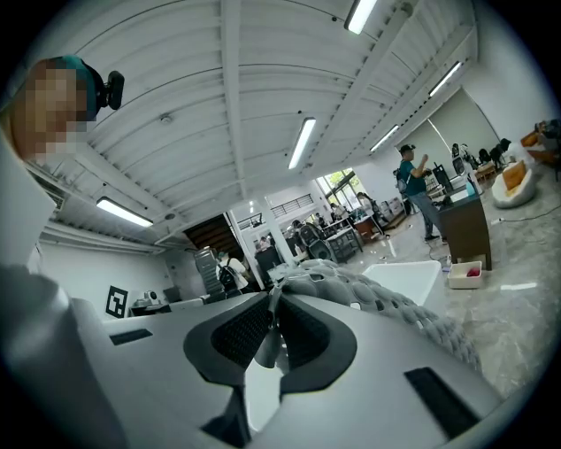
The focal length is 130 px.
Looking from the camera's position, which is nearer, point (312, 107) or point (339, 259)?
point (312, 107)

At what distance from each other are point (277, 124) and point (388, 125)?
359.6 cm

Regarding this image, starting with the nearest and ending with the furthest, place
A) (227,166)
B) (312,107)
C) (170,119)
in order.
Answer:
1. (170,119)
2. (312,107)
3. (227,166)

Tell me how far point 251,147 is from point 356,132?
275.9 centimetres

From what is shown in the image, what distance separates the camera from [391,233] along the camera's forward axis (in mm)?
3246

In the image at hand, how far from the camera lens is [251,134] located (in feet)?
6.004

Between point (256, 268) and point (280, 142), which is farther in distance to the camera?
point (256, 268)

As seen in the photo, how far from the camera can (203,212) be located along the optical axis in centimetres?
303.7

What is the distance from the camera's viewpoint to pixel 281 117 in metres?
1.741

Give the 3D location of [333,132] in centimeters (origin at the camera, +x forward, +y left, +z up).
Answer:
(231.3, -107.1, 186.5)

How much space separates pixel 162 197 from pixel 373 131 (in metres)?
5.479

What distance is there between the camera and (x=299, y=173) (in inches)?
153.42

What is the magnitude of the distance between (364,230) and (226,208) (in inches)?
158.94

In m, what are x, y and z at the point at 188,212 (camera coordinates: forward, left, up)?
(2.953, 2.285, 0.291)

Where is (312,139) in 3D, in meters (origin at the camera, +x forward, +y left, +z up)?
(2.583, -0.703, 1.837)

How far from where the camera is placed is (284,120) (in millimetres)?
1828

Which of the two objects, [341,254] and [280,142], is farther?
[341,254]

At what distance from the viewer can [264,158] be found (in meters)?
2.563

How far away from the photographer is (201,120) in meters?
1.232

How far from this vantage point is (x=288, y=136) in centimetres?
224.1

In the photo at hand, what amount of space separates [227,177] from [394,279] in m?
2.994

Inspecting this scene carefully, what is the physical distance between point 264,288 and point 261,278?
267 mm

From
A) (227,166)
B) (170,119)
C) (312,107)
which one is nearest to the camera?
(170,119)
